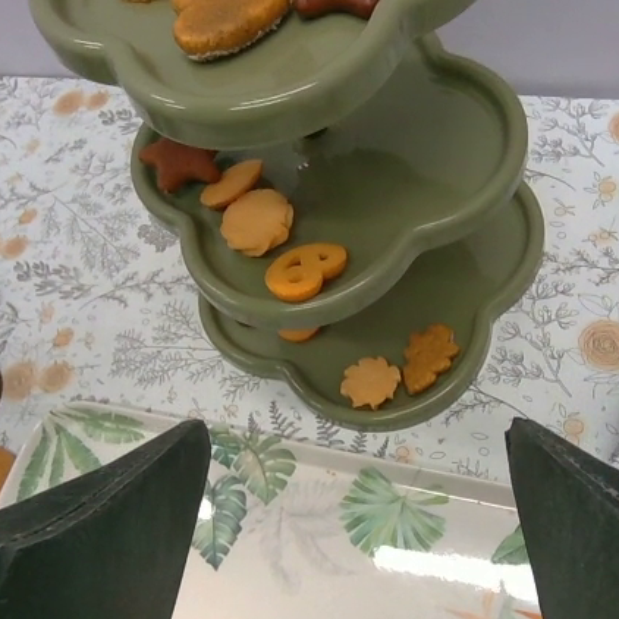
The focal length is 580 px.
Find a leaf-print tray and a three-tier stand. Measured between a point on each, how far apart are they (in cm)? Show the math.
Leaf-print tray: pixel (351, 578), depth ≈ 37.2 cm
Three-tier stand: pixel (393, 143), depth ≈ 34.3 cm
Gap in the image plane ≈ 27.2 cm
Depth gap = 37.2 - 34.3 = 2.9 cm
Distance = √(gap in the image plane² + depth gap²) = √(27.2² + 2.9²) = 27.4 cm
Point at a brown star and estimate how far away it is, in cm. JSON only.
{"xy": [181, 165], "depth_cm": 34.5}
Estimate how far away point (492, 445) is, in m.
0.39
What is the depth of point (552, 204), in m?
0.46
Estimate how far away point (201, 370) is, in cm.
47.2
